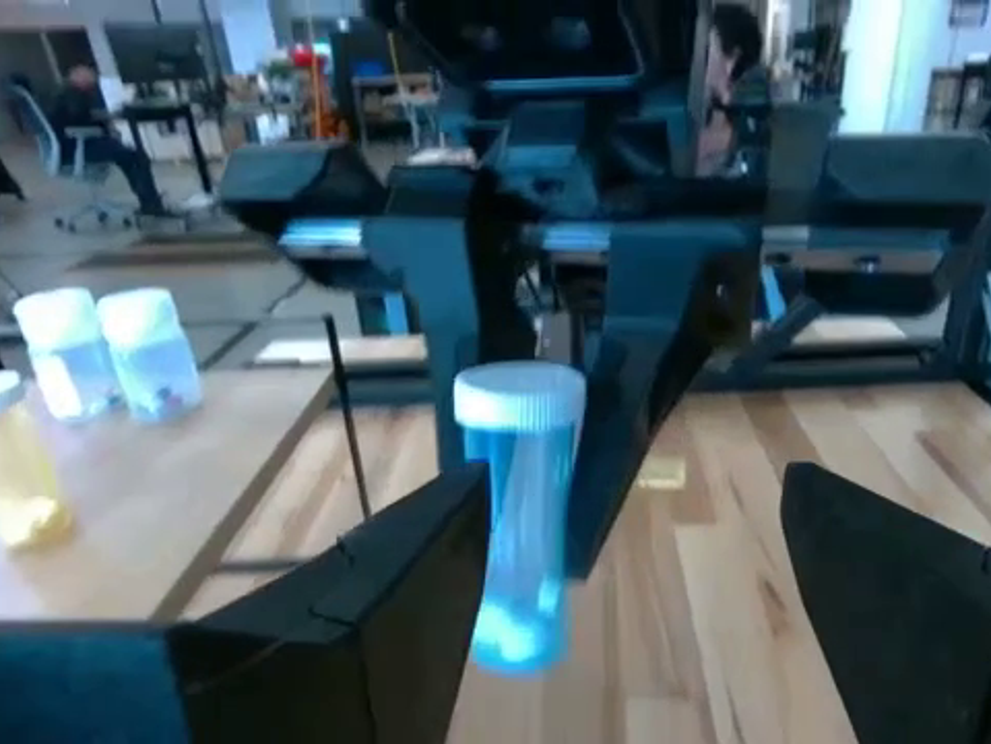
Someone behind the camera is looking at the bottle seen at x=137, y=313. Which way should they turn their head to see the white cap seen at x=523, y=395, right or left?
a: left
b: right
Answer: b: right
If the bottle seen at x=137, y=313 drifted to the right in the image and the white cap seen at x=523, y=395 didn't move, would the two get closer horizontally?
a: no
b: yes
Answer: b: yes
